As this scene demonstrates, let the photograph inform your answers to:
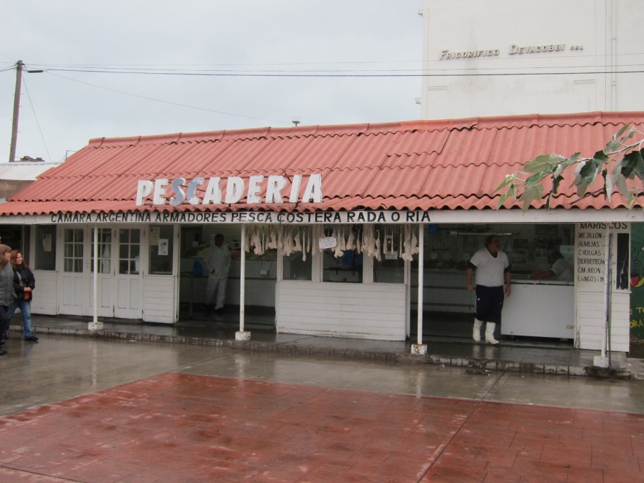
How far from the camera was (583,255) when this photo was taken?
35.4ft

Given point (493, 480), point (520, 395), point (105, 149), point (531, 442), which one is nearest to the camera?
point (493, 480)

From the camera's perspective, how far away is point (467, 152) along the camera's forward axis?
39.6 ft

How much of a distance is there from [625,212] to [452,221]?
2.39 meters

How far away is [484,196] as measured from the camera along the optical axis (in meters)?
10.1

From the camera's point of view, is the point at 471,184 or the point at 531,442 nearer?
the point at 531,442

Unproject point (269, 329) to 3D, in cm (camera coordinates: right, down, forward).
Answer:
(-106, 176, 1315)

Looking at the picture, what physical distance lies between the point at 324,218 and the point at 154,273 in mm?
5125

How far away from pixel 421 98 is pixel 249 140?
13.1 meters

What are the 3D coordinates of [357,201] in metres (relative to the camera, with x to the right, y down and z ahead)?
(0.59, -0.68, 11.01)

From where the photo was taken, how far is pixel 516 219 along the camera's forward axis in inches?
371

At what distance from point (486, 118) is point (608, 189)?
9484 mm

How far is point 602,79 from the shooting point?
23681 millimetres

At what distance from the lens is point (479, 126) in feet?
42.8

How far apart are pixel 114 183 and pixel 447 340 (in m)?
7.98

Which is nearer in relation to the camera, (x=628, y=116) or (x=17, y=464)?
(x=17, y=464)

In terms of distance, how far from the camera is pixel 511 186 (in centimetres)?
419

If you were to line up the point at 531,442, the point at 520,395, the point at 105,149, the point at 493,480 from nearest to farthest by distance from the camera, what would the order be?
the point at 493,480
the point at 531,442
the point at 520,395
the point at 105,149

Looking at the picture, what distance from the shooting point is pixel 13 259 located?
11566 mm

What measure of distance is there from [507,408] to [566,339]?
171 inches

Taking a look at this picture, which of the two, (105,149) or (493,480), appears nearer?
(493,480)

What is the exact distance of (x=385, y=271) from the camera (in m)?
12.1

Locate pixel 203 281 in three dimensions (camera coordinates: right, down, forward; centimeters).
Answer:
(-299, 101, 1668)
